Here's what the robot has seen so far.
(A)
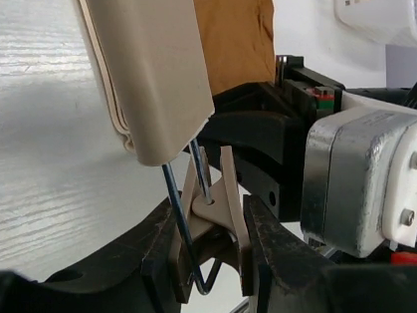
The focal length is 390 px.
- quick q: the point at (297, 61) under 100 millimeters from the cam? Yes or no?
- no
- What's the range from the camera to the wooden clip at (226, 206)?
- 123 millimeters
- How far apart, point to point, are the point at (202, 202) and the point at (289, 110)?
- 71 millimeters
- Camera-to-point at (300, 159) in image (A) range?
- 177 millimeters
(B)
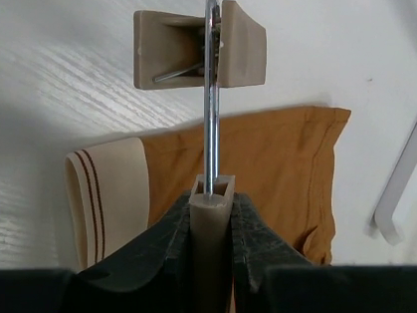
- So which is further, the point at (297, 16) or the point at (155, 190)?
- the point at (297, 16)
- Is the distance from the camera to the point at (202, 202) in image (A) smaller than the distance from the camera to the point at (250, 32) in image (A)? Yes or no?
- yes
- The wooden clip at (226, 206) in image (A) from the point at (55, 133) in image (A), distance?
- 127 millimeters
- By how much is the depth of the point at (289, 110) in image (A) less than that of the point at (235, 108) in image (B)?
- 61 millimeters
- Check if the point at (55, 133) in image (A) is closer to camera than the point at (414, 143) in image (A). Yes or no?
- no
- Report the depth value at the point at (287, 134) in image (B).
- 268 millimeters
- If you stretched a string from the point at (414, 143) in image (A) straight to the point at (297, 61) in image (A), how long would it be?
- 132 millimeters
